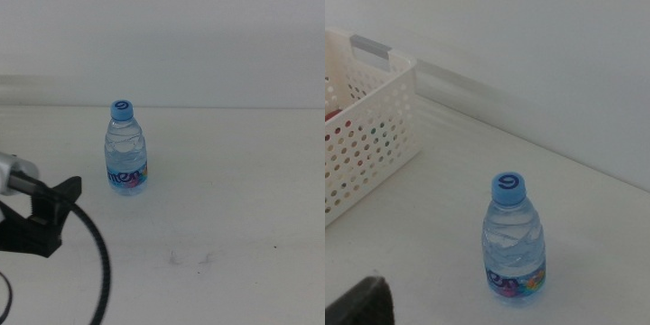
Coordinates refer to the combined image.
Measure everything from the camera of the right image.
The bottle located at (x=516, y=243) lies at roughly 19.9 inches from the camera.
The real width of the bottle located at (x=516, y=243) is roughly 2.3 inches.
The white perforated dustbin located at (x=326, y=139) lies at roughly 23.9 inches from the camera.
